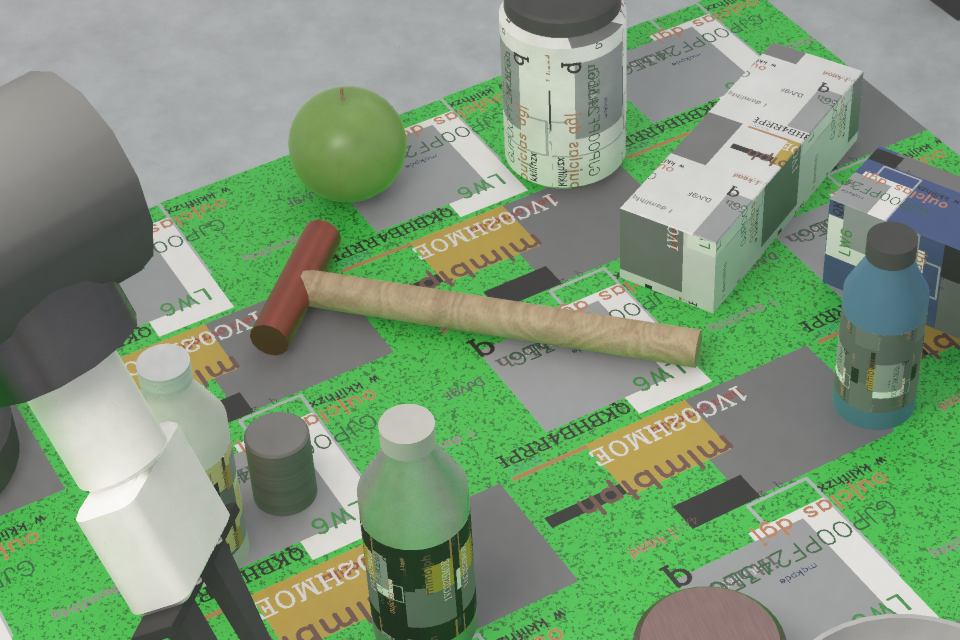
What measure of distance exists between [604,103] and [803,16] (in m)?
1.625

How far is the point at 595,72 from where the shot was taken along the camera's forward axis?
144.8 centimetres

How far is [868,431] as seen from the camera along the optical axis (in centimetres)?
132.7

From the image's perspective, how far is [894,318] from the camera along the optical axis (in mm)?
1264

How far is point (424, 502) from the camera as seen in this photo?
1.128 metres

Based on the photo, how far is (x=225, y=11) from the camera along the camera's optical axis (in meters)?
3.099

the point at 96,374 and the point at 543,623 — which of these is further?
the point at 543,623

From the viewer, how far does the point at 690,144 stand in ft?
4.751

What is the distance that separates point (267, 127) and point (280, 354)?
1.523 m

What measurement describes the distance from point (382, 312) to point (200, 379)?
12.8cm

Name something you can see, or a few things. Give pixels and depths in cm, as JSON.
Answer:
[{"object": "bottle", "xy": [881, 331], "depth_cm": 127.2}, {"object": "hammer", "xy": [450, 310], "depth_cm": 139.5}]

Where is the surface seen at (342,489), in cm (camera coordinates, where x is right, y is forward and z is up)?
(-8.5, 131.0, -10.5)

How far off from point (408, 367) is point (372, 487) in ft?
0.847

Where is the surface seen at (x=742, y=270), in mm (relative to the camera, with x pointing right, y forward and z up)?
(177, 1432, 33)

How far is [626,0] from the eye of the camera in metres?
3.075

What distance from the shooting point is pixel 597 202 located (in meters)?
1.505

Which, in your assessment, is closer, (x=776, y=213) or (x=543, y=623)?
(x=543, y=623)
